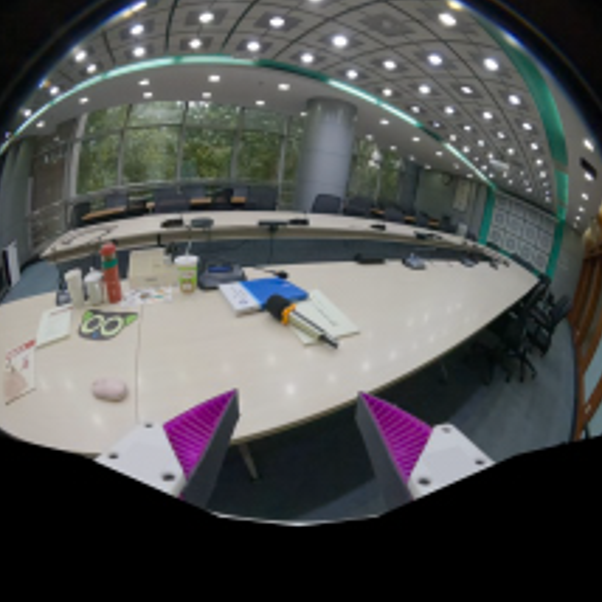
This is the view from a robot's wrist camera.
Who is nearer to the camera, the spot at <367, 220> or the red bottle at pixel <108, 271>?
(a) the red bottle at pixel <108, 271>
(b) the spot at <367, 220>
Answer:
(a)
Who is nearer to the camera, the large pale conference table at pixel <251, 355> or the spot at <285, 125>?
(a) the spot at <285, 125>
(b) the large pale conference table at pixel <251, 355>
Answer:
(b)
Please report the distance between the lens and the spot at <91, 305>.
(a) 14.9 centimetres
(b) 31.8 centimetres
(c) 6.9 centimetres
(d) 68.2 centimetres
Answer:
(d)
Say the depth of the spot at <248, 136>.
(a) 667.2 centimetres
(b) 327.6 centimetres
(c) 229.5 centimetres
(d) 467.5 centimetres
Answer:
(d)
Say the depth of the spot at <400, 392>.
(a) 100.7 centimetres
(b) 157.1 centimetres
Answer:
(b)
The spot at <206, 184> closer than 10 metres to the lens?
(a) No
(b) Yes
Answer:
(b)
